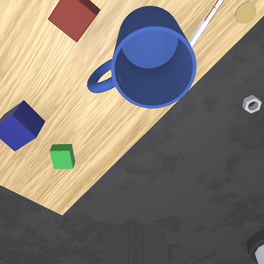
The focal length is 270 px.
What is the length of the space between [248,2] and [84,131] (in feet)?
0.837

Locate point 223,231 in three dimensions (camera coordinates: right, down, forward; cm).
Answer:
(17.2, 18.7, 50.3)

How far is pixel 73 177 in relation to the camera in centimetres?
43.3

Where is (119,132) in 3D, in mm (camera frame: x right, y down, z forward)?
(-18, 0, 383)

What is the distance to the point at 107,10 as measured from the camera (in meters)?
0.296

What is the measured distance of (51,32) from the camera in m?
0.310

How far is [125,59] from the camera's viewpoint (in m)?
0.309

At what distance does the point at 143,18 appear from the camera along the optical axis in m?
0.241

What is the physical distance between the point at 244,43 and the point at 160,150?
18.2 cm

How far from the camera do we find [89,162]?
0.415 meters

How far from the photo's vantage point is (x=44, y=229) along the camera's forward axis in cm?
50.7

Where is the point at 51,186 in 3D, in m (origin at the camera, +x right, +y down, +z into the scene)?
(-0.134, 0.090, 0.445)

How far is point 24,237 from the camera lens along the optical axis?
1.710 feet

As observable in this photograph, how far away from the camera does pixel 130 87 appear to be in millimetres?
262
